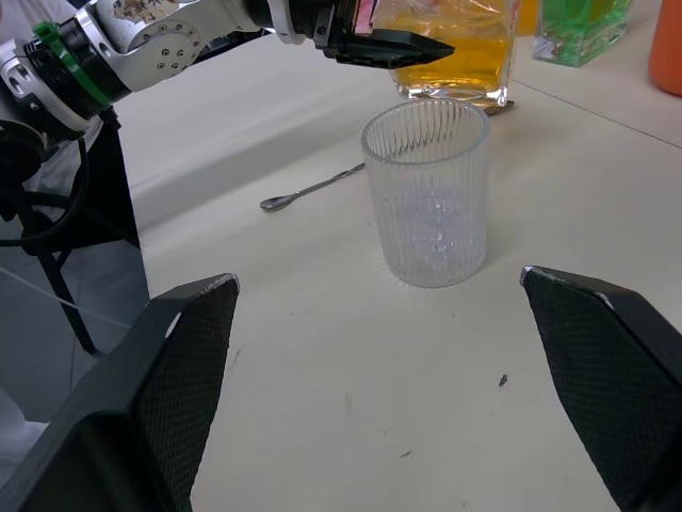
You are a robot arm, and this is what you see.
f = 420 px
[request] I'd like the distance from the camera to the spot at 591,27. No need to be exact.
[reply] 40 centimetres
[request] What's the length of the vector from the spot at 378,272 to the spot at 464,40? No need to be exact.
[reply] 18 centimetres
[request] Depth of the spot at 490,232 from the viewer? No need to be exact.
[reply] 28 centimetres
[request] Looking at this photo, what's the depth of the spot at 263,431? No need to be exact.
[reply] 22 centimetres
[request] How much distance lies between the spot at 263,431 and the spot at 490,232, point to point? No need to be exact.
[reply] 19 centimetres
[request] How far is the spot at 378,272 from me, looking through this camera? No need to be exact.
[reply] 28 centimetres
